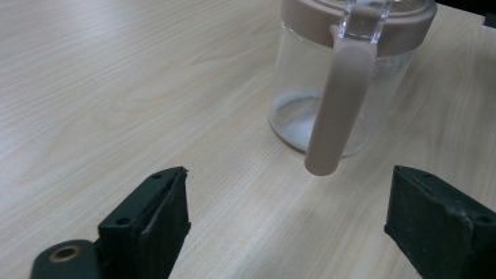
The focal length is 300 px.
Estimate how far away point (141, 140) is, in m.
0.197
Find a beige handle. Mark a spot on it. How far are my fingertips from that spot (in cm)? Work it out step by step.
Where the fingertips would meet: pixel (290, 182), depth ≈ 11.4 cm
Beige handle: pixel (348, 80), depth ≈ 12.1 cm
Forward = object depth − fingertip depth = 12.1 − 11.4 = 0.7 cm
Right of the fingertips ≈ 2.5 cm
Down from the fingertips ≈ -4.1 cm
Straight-line distance = √(forward² + right² + down²) = √(0.7² + 2.5² + (-4.1)²) = 4.9 cm
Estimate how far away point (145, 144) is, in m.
0.195
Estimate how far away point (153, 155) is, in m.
0.189
